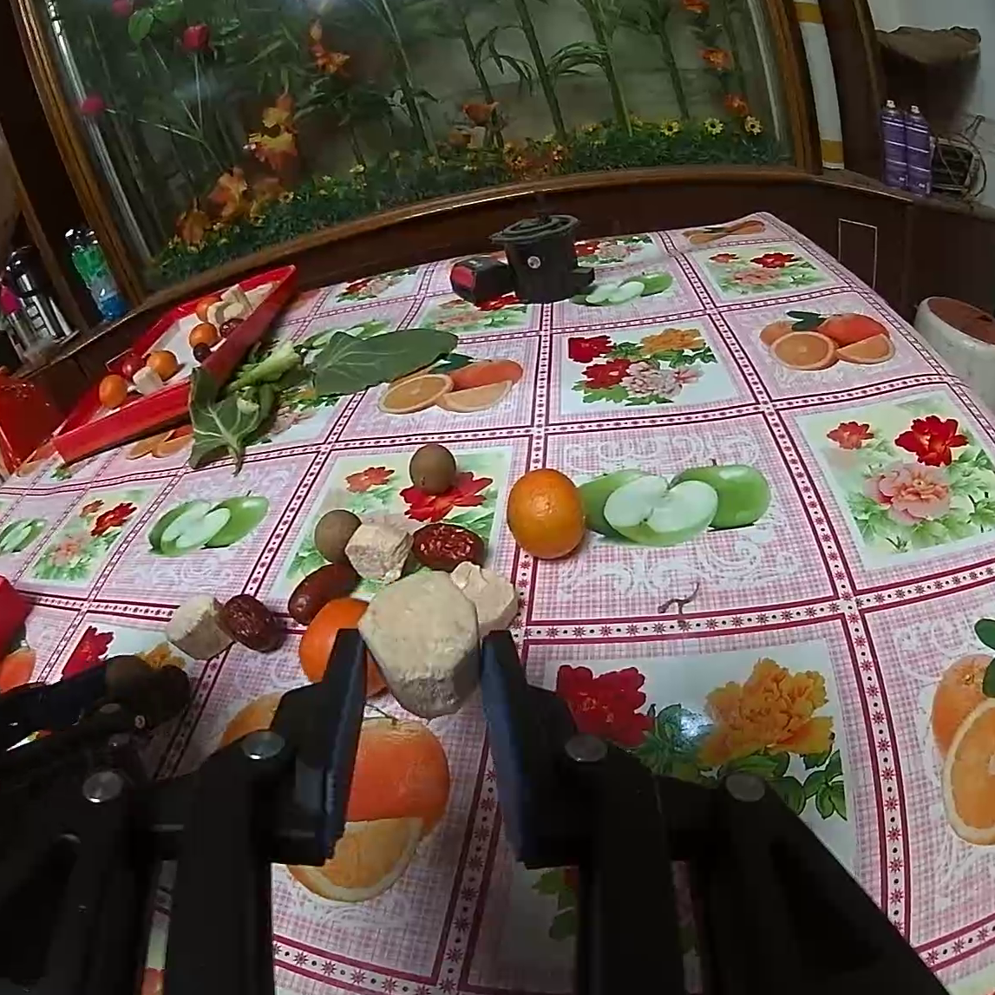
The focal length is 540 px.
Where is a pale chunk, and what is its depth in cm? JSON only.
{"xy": [418, 628], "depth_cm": 11.2}
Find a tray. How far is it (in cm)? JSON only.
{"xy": [90, 428], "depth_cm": 41.5}
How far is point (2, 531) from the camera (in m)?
0.390
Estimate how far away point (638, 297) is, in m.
0.354
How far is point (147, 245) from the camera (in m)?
1.254
